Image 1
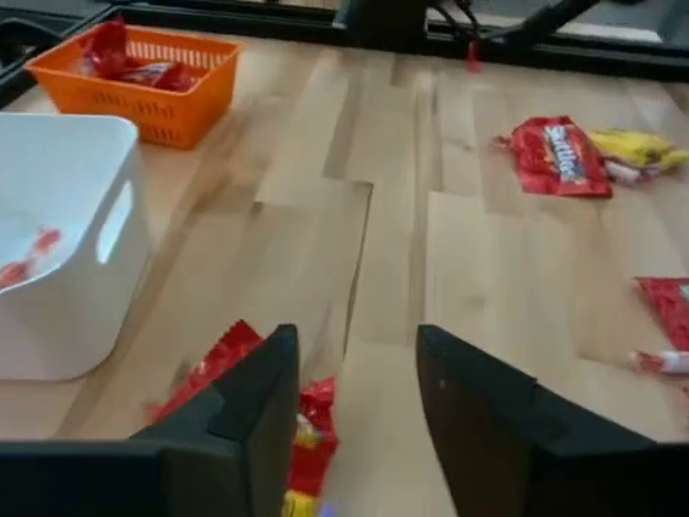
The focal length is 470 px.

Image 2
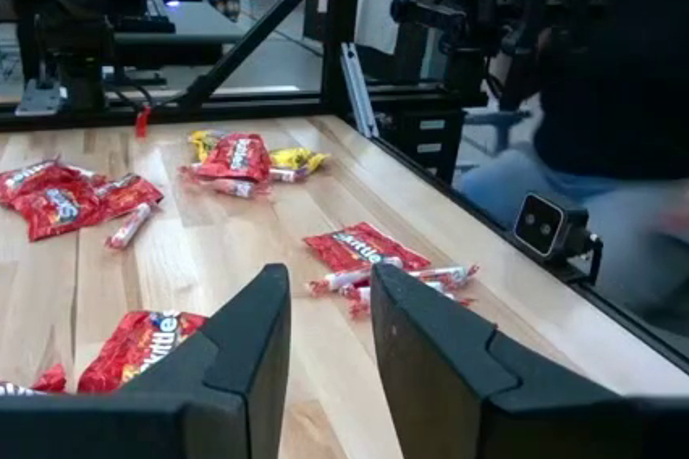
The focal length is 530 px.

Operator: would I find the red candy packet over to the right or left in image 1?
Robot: right
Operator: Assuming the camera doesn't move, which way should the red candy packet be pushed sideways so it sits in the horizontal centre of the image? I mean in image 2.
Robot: right
